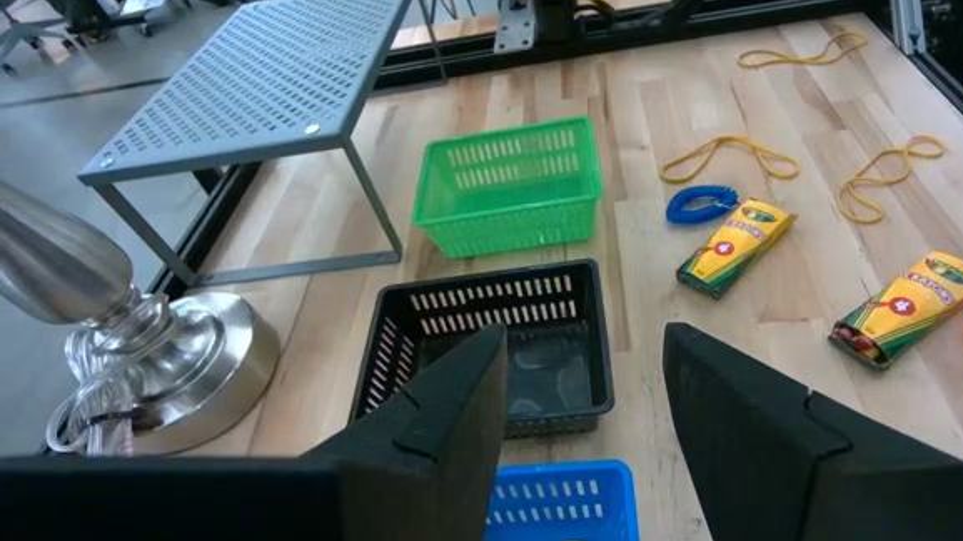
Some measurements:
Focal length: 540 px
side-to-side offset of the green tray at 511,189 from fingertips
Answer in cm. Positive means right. -3.8
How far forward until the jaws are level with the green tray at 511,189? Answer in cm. 40.7
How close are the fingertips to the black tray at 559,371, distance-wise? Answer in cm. 27.0
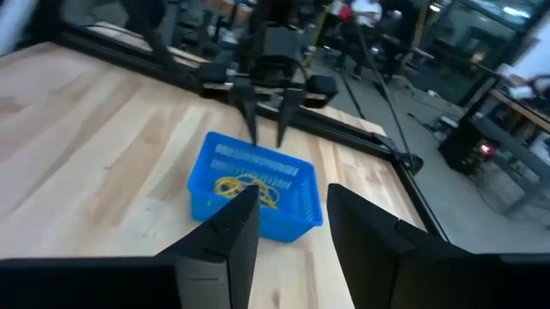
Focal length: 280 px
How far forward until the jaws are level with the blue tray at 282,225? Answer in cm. 16.8
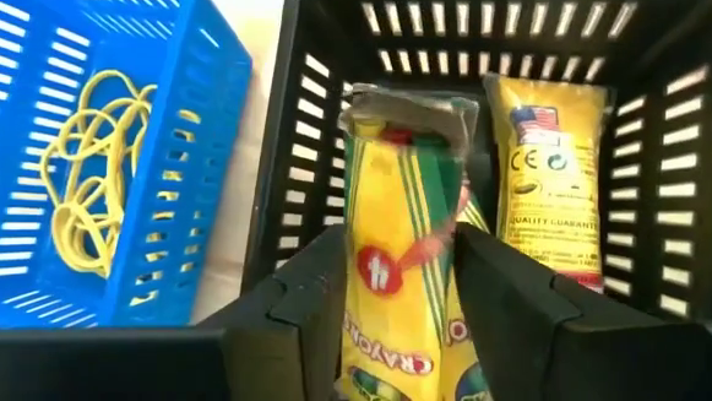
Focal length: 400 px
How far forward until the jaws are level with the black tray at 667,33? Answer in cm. 1.1
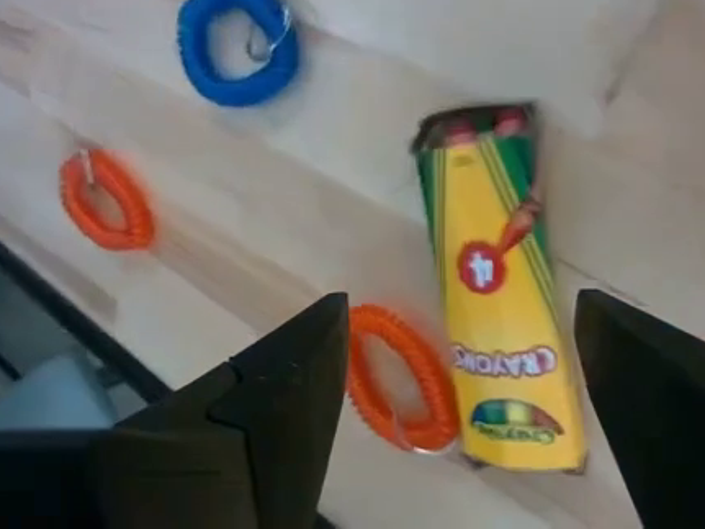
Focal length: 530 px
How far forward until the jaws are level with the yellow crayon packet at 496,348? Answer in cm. 3.2
